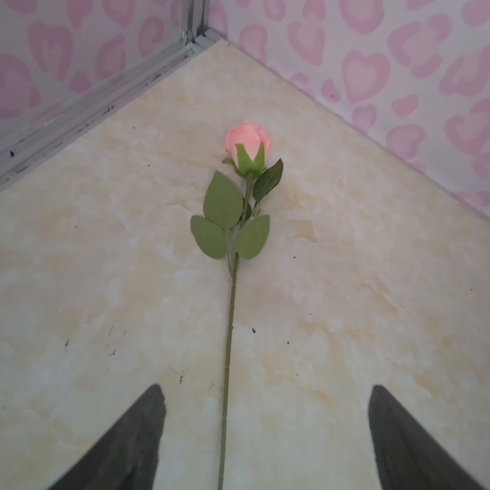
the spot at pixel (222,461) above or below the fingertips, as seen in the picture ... Below.
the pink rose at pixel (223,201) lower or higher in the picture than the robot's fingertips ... Higher.
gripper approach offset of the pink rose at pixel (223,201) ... 23.3cm.
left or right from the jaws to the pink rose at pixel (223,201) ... Left.
